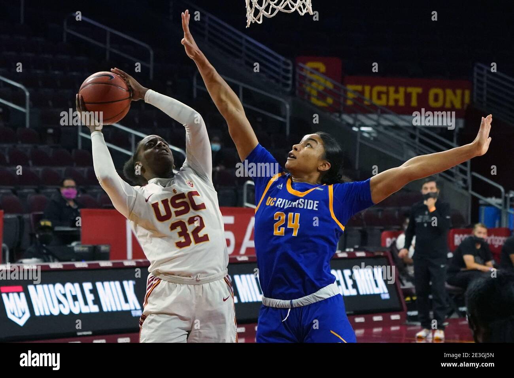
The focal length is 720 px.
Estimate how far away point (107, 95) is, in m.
4.102
